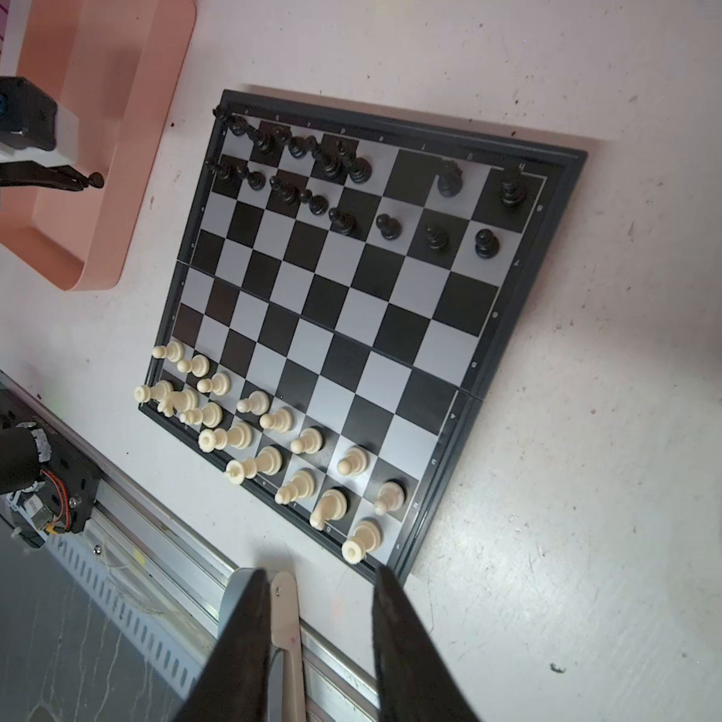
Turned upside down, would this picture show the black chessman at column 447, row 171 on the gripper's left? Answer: Yes
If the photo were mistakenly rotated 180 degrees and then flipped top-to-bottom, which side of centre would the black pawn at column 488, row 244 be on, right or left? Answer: Left
